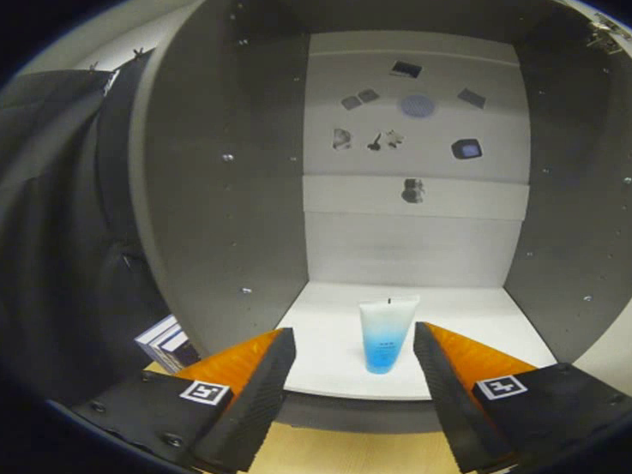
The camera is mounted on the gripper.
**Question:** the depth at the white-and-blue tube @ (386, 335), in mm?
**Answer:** 254 millimeters

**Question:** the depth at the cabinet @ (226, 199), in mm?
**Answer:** 233 millimeters

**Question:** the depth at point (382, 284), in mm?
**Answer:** 469 millimeters

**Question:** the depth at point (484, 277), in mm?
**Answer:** 415 millimeters

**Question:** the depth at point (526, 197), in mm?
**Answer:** 346 millimeters

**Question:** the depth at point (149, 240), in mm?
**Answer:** 149 millimeters

